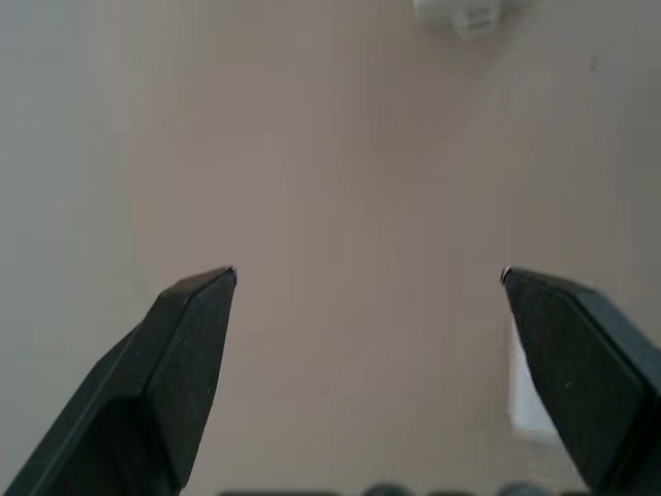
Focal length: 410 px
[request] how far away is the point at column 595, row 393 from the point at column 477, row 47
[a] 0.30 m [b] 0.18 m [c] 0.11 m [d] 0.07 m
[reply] [b] 0.18 m
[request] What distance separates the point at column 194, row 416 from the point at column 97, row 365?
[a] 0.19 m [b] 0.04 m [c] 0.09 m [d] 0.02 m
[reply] [d] 0.02 m
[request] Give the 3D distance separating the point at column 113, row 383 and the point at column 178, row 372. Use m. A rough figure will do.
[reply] 0.01 m
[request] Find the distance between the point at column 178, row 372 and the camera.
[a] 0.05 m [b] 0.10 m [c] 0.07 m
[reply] [c] 0.07 m
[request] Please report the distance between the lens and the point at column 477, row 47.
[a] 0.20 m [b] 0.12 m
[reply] [a] 0.20 m
